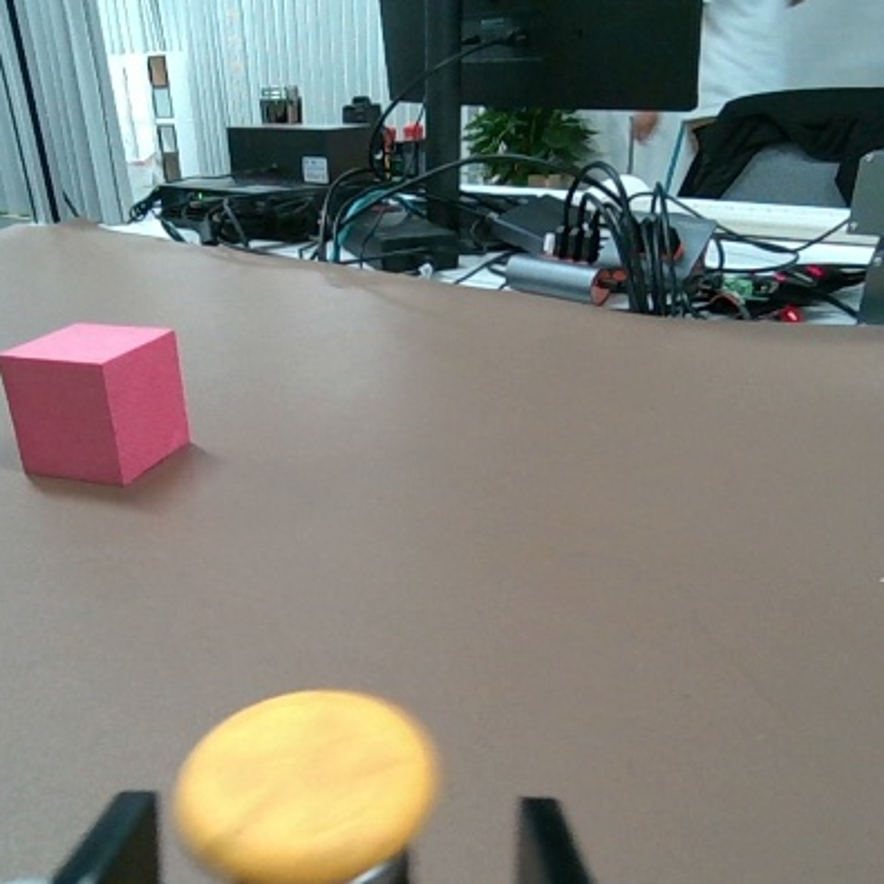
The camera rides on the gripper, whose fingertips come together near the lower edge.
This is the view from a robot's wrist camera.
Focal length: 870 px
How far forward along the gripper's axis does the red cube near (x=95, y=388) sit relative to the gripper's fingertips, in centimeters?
22.5 centimeters.

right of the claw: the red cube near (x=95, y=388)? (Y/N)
N.

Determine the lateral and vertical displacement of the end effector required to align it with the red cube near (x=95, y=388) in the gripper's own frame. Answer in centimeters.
Left 12.0 centimeters, then up 10.8 centimeters.

